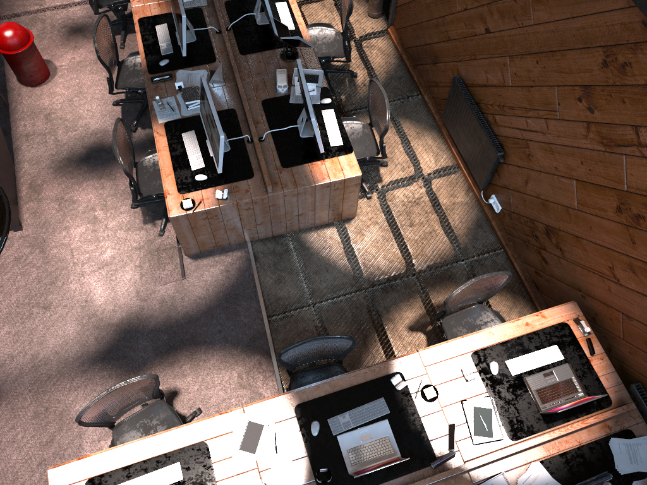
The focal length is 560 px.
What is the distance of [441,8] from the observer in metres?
5.60

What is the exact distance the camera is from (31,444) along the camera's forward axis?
459 centimetres

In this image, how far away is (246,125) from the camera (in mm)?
5290

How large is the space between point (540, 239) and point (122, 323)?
383cm

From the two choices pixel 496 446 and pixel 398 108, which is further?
pixel 398 108

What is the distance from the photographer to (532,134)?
4.65m

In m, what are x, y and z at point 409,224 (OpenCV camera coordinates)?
(0.87, -0.18, 5.67)

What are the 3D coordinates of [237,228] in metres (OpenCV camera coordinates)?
(-0.81, -0.13, 5.25)

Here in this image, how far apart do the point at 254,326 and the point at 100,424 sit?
5.17ft

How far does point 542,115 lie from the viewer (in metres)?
4.45

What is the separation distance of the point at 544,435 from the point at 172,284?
3.41 metres

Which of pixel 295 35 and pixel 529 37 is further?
pixel 295 35

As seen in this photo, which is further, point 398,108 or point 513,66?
point 398,108

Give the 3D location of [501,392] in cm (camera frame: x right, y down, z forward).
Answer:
(131, 111, 413)

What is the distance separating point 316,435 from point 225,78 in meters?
3.52

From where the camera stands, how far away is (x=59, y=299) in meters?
5.20

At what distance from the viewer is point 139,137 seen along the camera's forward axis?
6110mm

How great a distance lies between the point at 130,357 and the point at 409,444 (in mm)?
2555

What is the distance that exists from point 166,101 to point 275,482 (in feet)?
11.8

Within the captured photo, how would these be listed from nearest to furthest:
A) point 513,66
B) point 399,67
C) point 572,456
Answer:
point 572,456, point 513,66, point 399,67

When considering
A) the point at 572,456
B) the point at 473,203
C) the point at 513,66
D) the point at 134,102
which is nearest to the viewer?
the point at 572,456

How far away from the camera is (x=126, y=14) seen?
6.88 m

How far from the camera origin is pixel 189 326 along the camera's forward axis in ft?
16.7
